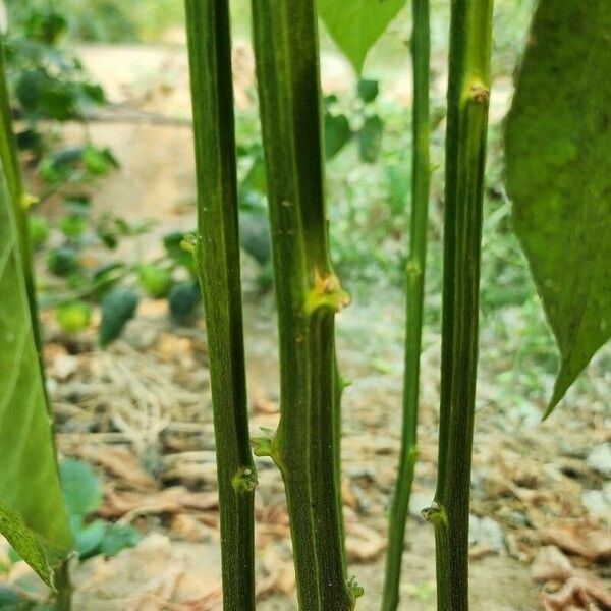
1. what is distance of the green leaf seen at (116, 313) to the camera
The camera is 117.3 cm from the green leaf seen at (116, 313).
